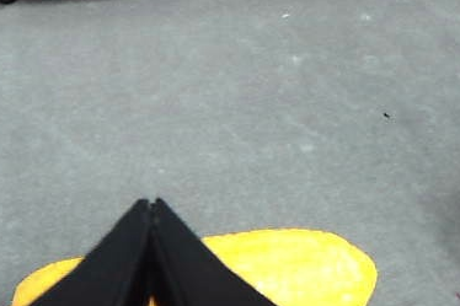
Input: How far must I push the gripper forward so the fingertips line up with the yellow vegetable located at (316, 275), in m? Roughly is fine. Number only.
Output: 0.06
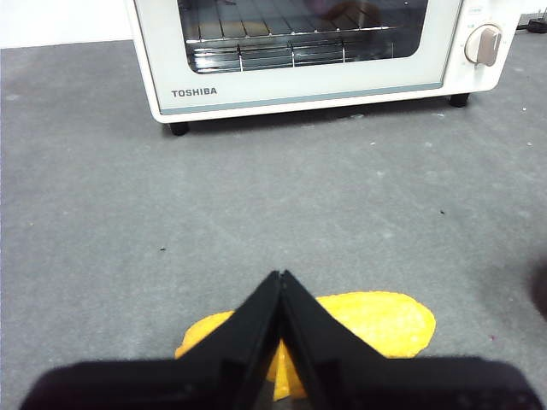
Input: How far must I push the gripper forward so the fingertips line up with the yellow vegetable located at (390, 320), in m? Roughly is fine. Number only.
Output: 0.06
